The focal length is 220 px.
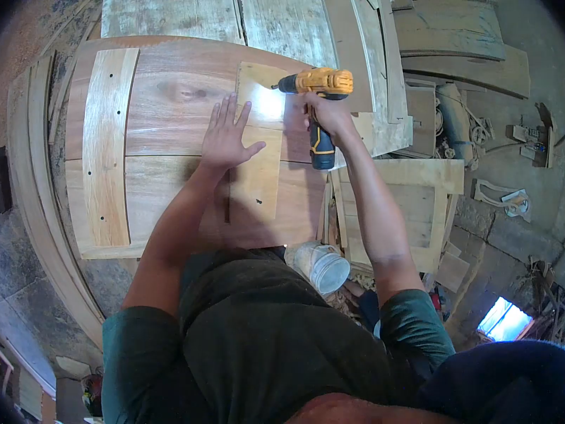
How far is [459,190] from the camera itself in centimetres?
110.7

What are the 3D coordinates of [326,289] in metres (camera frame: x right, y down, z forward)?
(0.376, 0.672, 1.771)

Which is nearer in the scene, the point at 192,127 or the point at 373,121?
the point at 192,127

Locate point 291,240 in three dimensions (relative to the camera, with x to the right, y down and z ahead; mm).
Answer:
(29, 91, 697)

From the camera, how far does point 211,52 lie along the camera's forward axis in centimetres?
38.6

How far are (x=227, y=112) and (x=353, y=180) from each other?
308mm

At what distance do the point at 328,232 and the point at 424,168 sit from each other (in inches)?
38.28

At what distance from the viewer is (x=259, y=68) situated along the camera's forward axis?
43.6 cm

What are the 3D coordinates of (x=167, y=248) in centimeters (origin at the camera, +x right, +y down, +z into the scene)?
(-17.9, 5.7, 30.3)

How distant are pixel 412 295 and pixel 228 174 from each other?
0.459m

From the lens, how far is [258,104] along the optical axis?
1.538ft

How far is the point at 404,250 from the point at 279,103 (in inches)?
17.23

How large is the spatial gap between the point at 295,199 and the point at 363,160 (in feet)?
1.024

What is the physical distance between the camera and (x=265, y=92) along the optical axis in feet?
1.530

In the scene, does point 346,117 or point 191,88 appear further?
point 191,88

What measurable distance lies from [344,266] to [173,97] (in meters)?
1.662

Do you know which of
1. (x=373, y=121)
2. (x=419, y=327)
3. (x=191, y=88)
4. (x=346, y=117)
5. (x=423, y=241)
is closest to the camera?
(x=419, y=327)

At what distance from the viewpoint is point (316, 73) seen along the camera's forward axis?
0.333 metres

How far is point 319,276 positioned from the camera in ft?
5.277

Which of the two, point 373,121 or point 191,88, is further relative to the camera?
point 373,121

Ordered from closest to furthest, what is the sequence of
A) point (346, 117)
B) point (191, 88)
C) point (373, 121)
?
point (346, 117) → point (191, 88) → point (373, 121)

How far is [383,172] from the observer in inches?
54.34

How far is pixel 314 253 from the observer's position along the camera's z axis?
5.598ft
